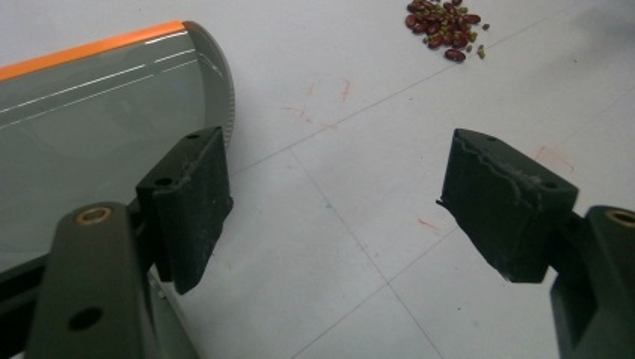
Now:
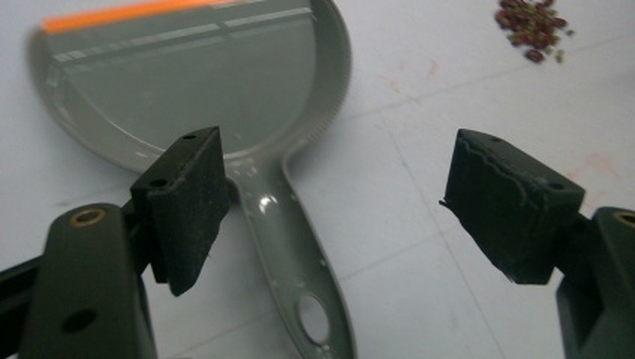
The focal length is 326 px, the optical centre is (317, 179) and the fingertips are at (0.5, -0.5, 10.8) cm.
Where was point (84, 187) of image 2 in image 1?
out of view
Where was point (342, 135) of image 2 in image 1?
[248, 186]
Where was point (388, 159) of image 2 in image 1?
[308, 203]
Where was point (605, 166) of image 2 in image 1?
[557, 159]
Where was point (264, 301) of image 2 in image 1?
out of view
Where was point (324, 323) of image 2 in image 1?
out of view
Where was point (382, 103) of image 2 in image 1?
[293, 138]
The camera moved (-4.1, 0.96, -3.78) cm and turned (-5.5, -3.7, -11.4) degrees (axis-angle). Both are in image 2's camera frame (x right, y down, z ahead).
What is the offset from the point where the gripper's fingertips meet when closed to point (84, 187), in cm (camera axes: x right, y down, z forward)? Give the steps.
In image 1: out of view, so can't triangulate
Estimated depth: about 17.5 cm
Right of the camera = (x - centre x) * depth / focal length = (84 - 317) * 17.5 / 326 = -12.5 cm
Down from the camera = (y - centre y) * depth / focal length = (187 - 179) * 17.5 / 326 = 0.4 cm
Offset = (right, down, depth) - fingertips = (-12.5, 0.4, 17.5) - (0.5, -0.5, 10.8) = (-13.0, 0.9, 6.7) cm
Is that point where the fingertips would close? no
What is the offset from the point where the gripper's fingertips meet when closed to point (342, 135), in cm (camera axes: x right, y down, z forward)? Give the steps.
In image 1: (248, 186)
Lens distortion: small
Corrected for the turn = (248, 186) rotated by (5.5, 3.7, 11.4) degrees = (272, 143)
Shift in x = 272 - 342 = -70 px
Pixels from centre = 272 - 317 = -45 px
Depth = (focal length * move right - pixels from centre * move ahead) / shift = (326 * (-4.1) - (-45) * (-3.78)) / (-70) = (-1336.6 - 170.1) / (-70) = -1506.7 / (-70) = 21.5 cm
Right of the camera = (x - centre x) * depth / focal length = (342 - 317) * 21.5 / 326 = 1.6 cm
Down from the camera = (y - centre y) * depth / focal length = (135 - 179) * 21.5 / 326 = -2.9 cm
Offset = (right, down, depth) - fingertips = (1.6, -2.9, 21.5) - (0.5, -0.5, 10.8) = (1.1, -2.4, 10.7) cm
Is that point where the fingertips would close? no
